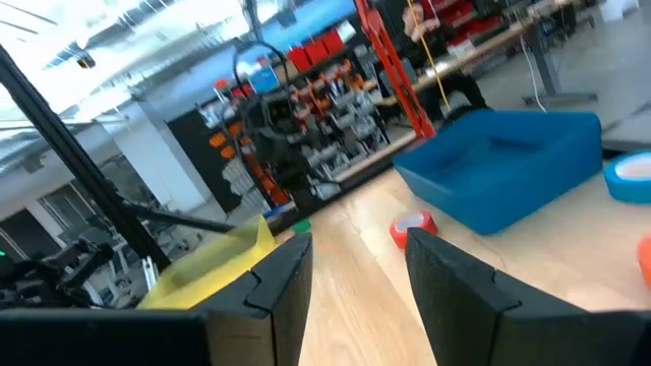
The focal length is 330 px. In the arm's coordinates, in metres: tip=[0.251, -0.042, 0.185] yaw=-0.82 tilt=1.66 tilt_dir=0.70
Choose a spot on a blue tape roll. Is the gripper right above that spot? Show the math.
Blue tape roll: at (627, 172)
Where the gripper would land: below the picture
Offset right in the picture ≈ 0.244 m
Offset up in the picture ≈ 0.222 m
Picture right, in the arm's axes = (cos(yaw), sin(yaw)) = (cos(-0.82), sin(-0.82)) = (0.682, -0.731)
Picture up, in the arm's axes = (-sin(yaw), cos(yaw)) = (0.731, 0.682)
Move = offset right * picture right + offset up * picture up = 0.244 * (0.682, -0.731) + 0.222 * (0.731, 0.682) = (0.329, -0.027) m
Goal = tip + move = (0.251, -0.042) + (0.329, -0.027) = (0.580, -0.069) m
Distance to move = sqrt(0.329^2 + (-0.027)^2) = 0.330 m
Lined up (within 0.02 m)? 0.330 >= 0.02, so no
